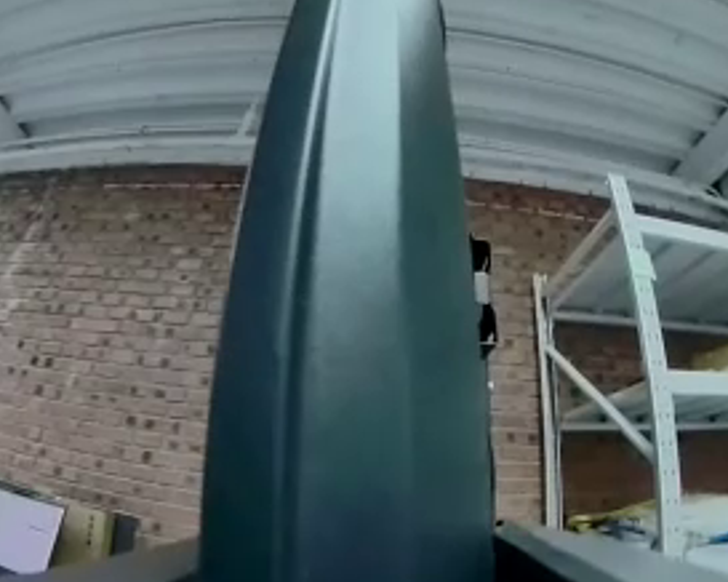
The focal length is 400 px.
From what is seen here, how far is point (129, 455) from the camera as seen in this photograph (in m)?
1.274

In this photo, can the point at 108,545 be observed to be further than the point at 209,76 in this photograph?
No

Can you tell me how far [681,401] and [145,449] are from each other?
1.695 metres

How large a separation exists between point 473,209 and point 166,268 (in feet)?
4.371

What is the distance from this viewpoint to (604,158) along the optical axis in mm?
1953

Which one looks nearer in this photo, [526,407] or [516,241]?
[526,407]

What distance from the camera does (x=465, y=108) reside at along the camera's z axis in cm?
185.7

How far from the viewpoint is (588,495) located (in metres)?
1.140

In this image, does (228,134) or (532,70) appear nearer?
(532,70)

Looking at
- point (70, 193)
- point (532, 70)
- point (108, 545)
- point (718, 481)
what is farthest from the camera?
point (70, 193)

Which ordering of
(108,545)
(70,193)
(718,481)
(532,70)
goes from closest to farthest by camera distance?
(108,545) → (718,481) → (532,70) → (70,193)

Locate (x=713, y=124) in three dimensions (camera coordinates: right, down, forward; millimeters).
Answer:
(1758, -907, 1558)

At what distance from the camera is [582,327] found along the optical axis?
1432mm

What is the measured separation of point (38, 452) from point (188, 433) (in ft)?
2.170

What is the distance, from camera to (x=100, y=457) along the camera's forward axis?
49.83 inches

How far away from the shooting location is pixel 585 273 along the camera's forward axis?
3.847 feet

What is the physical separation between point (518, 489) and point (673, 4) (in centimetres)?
197.3

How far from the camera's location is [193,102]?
197.0cm

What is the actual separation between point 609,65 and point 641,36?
19.3 cm

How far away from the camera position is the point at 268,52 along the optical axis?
1.699 meters

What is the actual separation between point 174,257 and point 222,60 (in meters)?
0.955

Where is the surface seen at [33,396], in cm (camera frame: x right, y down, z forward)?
(-135.6, 39.6, 136.2)

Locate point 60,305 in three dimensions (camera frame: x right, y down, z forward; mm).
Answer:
(-1319, 40, 1535)
